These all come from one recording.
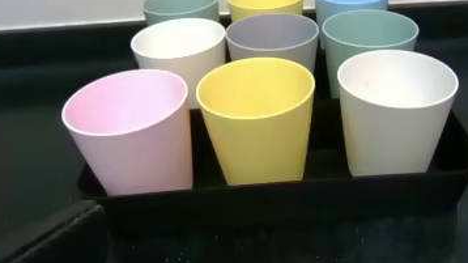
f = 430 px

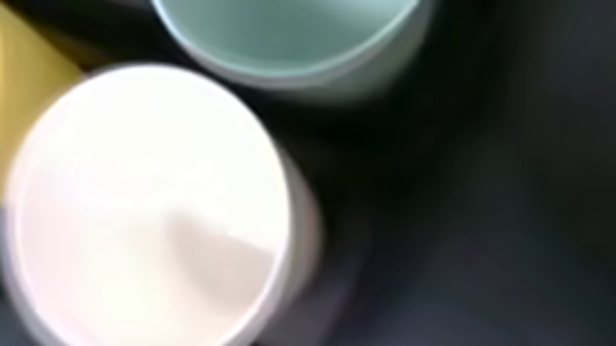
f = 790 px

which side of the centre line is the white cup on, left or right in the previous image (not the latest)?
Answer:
Right.
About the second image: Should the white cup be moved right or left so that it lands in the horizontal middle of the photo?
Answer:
Right.
